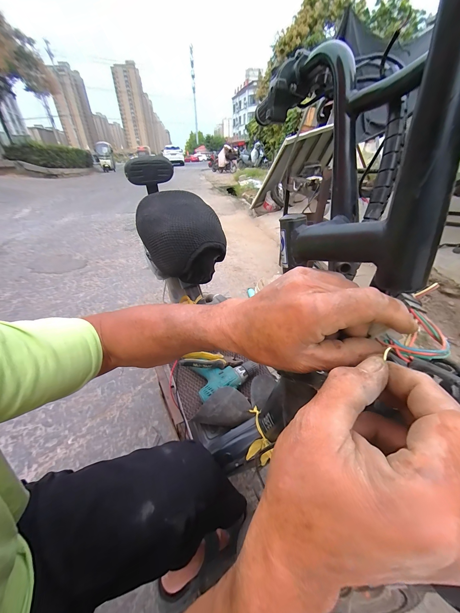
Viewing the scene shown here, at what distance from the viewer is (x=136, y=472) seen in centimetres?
36.2

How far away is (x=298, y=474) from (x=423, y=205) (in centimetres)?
16.9

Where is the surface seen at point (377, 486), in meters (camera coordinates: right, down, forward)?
(0.064, 0.079, 0.098)

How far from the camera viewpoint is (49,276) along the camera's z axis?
221.2 cm

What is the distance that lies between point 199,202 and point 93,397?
1014 millimetres

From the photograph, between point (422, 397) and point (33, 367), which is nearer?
point (422, 397)

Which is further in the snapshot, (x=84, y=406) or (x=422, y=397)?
(x=84, y=406)

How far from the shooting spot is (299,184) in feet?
5.148

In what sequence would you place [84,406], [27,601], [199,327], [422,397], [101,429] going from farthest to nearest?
[84,406] > [101,429] > [27,601] > [199,327] > [422,397]

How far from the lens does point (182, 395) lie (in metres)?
0.626

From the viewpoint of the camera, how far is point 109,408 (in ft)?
3.308

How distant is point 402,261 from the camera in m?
0.157

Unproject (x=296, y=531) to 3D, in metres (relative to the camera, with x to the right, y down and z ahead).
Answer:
(0.033, 0.113, 0.112)

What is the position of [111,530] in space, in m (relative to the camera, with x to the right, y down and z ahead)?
(-0.168, 0.319, 0.320)

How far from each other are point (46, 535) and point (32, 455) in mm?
783

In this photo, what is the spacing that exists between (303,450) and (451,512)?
5.8 centimetres

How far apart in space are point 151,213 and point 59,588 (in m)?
0.664

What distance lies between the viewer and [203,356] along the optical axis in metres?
0.638

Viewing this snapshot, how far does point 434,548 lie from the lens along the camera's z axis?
8.4 centimetres

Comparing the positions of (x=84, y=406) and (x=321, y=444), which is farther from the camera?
(x=84, y=406)

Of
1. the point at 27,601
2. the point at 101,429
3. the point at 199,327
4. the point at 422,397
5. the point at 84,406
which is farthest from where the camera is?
the point at 84,406

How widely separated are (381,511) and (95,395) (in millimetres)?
1250

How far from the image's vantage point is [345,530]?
9.9cm
